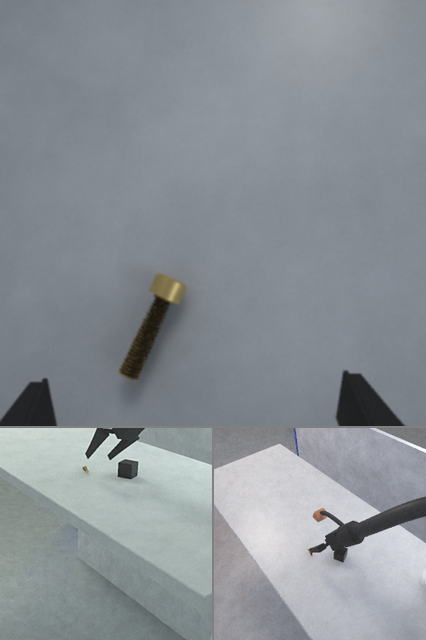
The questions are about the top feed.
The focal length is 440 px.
Prompt: How far away does the bolt at pixel [152, 324] sit from the point where this was shot? (in inches)
Response: About 6.1 in.

Prompt: Guess how far the surface at [104, 319] is from the lens. (in inches)
Response: About 6.6 in.

Prompt: Give the depth of the surface at [214, 366] relative to the camera. (in inches)
Response: About 6.2 in.

Prompt: Tell me the distance from the camera to the surface at [194, 423]. (in inches)
Response: About 6.0 in.

Prompt: I want to know how far the surface at [110, 130] is from the camera. (in inches)
Response: About 7.6 in.

Prompt: distance camera the surface at [348, 67]
(in inches)
Response: About 7.2 in.

Prompt: Say the depth of the surface at [191, 351]. (in inches)
Response: About 6.3 in.

Prompt: Tell me the distance from the camera to the surface at [128, 180]. (in inches)
Response: About 7.2 in.

